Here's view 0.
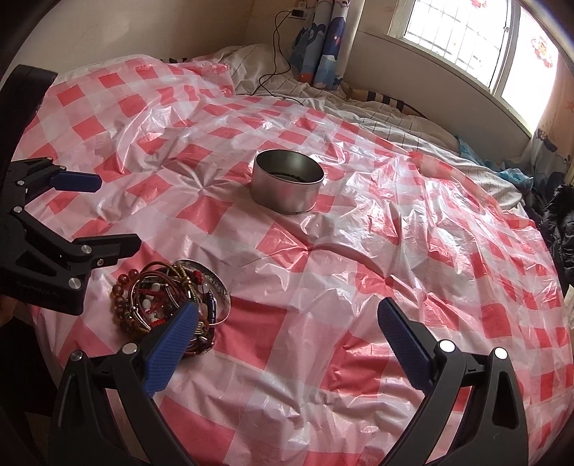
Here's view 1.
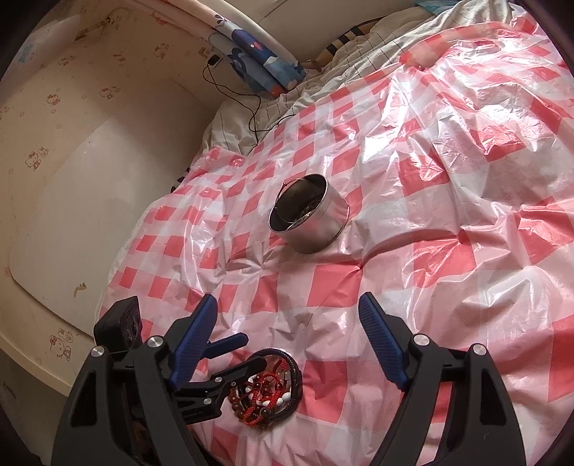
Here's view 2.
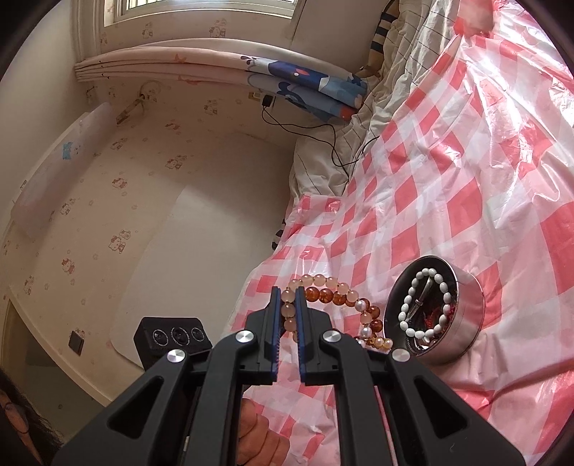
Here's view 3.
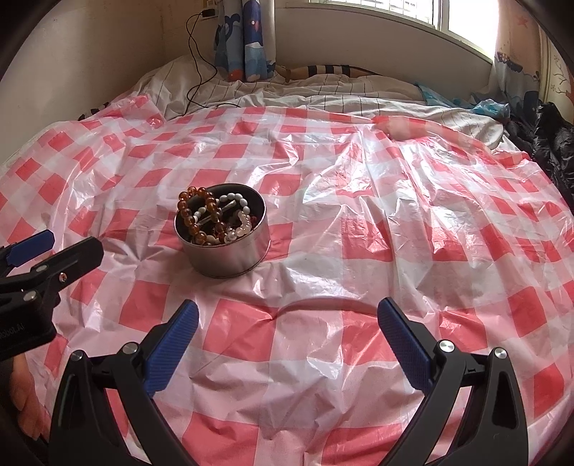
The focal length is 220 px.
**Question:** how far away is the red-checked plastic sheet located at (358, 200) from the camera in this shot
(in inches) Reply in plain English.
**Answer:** The z-distance from the camera to the red-checked plastic sheet located at (358, 200) is 10.7 in.

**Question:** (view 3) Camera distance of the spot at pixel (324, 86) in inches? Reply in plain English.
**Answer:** The spot at pixel (324, 86) is at a depth of 25.1 in.

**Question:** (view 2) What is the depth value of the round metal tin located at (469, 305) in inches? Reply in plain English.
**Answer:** Measured from the camera, the round metal tin located at (469, 305) is 4.9 in away.

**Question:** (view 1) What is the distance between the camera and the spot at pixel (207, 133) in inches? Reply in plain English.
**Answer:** The spot at pixel (207, 133) is at a depth of 33.6 in.

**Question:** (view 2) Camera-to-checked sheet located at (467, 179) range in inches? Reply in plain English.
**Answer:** From where the picture was taken, the checked sheet located at (467, 179) is about 7.4 in away.

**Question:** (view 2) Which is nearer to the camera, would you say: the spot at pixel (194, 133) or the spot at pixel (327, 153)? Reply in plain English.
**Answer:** Between the spot at pixel (194, 133) and the spot at pixel (327, 153), the one that comes first in depth is the spot at pixel (327, 153).

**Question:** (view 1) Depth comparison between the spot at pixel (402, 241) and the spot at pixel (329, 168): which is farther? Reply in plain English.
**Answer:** From the camera's viewpoint, the farther of the spot at pixel (402, 241) and the spot at pixel (329, 168) is the spot at pixel (329, 168).

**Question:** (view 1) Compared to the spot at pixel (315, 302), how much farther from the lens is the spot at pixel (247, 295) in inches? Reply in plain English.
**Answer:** The extra depth of the spot at pixel (247, 295) over the spot at pixel (315, 302) is 4.3 in.

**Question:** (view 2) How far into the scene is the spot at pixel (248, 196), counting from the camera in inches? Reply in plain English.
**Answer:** The photo places the spot at pixel (248, 196) at a depth of 40.9 in.

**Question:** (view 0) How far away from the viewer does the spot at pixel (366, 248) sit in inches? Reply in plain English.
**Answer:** The depth of the spot at pixel (366, 248) is 10.4 in.

